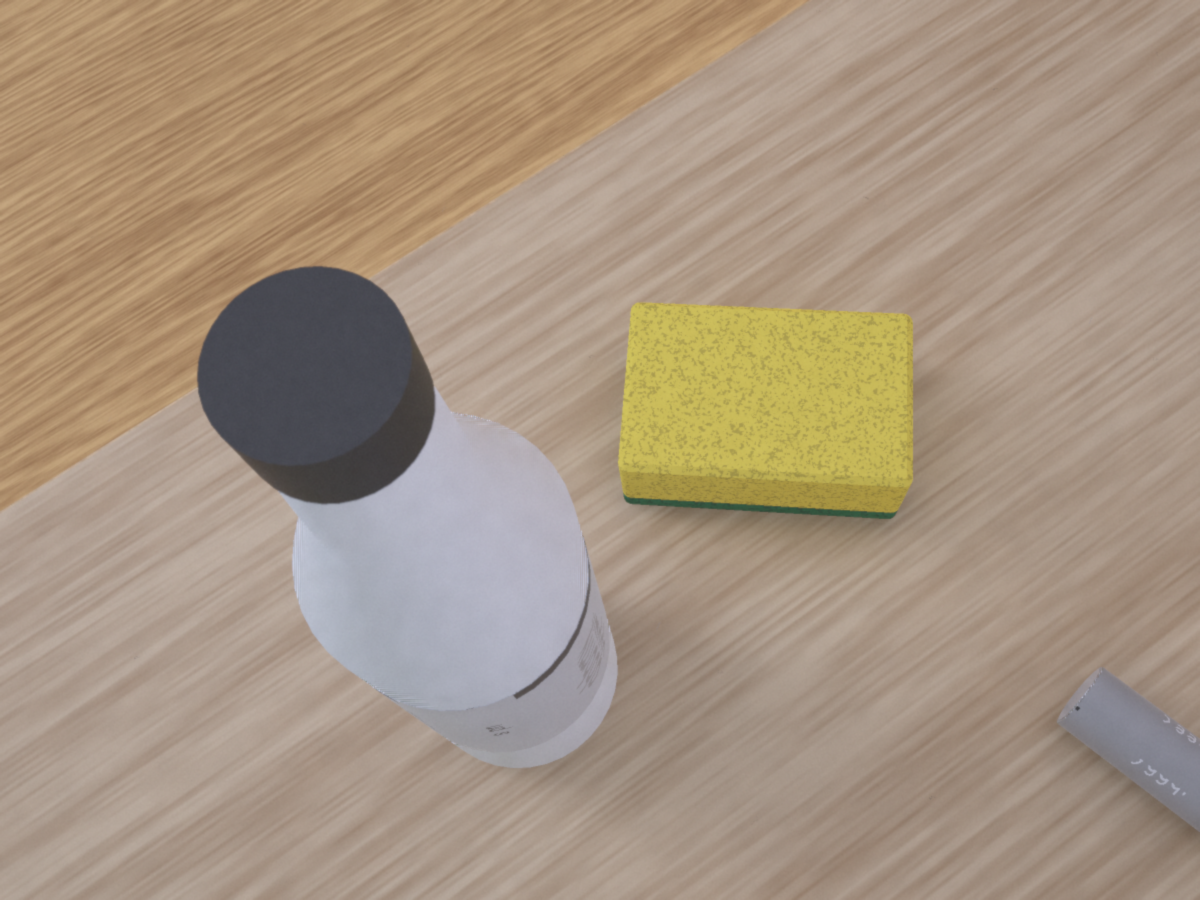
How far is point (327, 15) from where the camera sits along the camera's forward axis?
4.044ft

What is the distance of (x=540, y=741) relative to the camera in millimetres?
337

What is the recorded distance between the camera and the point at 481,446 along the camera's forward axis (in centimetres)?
22.9

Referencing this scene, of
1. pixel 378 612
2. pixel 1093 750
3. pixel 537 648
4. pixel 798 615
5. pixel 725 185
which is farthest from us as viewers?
pixel 725 185

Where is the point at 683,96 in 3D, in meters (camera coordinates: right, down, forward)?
(0.030, -0.129, 0.457)

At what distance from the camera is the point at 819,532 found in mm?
397

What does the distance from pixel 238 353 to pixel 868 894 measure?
0.27 m

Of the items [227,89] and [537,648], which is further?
[227,89]

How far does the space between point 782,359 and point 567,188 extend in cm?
11.5

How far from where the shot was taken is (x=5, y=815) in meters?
0.38

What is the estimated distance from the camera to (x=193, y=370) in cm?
110.8

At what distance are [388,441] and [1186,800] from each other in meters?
0.28

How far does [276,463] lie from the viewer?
167mm

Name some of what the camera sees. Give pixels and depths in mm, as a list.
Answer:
- bottle [413,520]: 200 mm

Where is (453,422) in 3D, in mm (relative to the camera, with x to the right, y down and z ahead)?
(-24, -4, 204)

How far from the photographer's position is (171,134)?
119.7 centimetres

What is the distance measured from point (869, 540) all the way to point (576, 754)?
11.3 centimetres

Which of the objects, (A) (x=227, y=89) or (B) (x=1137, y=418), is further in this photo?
(A) (x=227, y=89)
